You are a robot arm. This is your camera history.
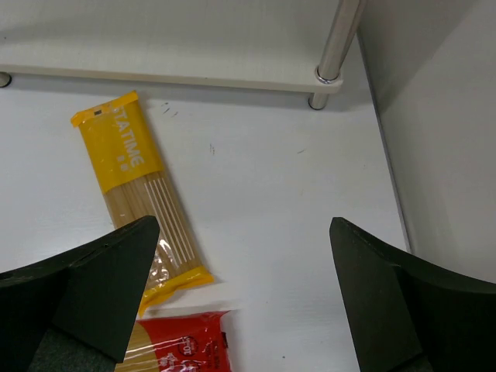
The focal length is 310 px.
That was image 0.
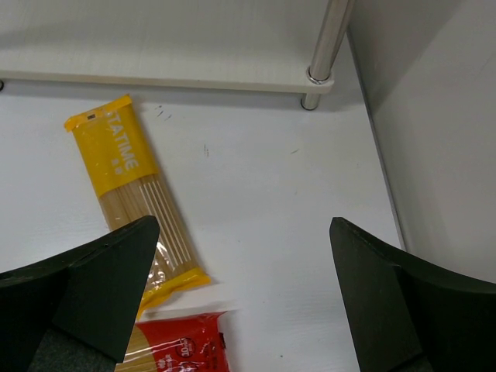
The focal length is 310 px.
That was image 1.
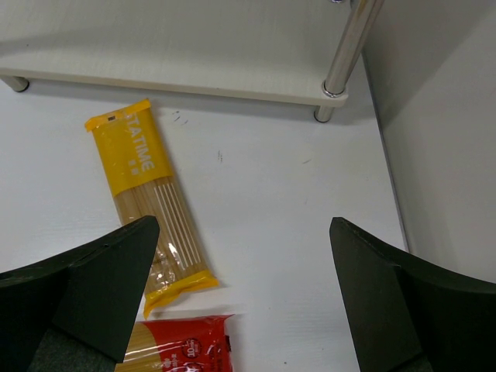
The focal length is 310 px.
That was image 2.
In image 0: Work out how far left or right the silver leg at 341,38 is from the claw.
right by 91 mm

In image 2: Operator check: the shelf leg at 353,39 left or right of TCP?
right

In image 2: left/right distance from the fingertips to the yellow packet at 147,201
left by 130 mm

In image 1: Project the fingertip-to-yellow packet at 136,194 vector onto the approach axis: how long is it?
about 147 mm

